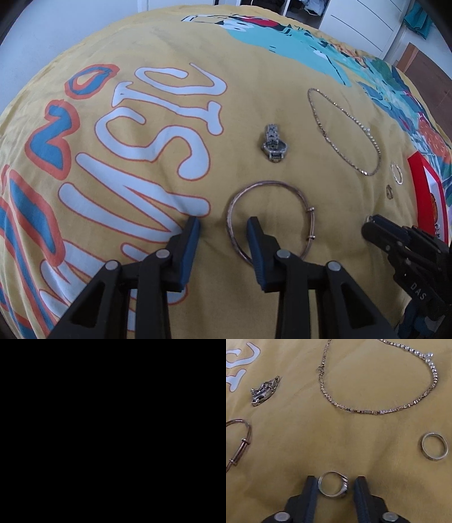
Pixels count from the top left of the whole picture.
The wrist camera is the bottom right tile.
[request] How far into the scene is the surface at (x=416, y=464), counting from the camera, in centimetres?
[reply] 11.2
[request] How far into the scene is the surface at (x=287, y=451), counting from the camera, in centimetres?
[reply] 13.8
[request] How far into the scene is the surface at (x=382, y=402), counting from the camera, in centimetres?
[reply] 14.5
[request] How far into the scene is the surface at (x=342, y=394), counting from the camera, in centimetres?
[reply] 15.9
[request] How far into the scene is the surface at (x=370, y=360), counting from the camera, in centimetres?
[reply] 17.7
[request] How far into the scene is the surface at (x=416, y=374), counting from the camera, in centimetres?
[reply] 15.5
